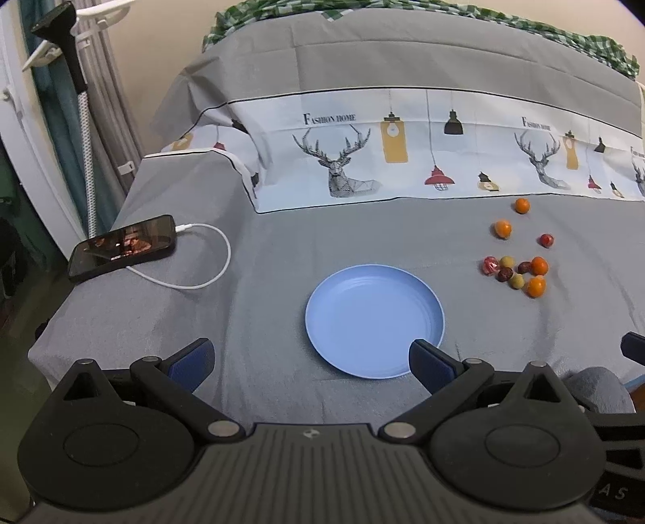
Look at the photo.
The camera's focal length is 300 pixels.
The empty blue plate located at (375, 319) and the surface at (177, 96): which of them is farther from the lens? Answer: The surface at (177, 96)
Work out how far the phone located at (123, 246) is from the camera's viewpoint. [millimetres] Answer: 331 millimetres
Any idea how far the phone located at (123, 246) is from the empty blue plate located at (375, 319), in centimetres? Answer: 36.5 centimetres
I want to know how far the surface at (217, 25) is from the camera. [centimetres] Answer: 61.1 centimetres
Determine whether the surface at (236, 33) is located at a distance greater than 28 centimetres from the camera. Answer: Yes
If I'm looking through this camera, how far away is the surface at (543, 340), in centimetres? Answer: 35.4 centimetres
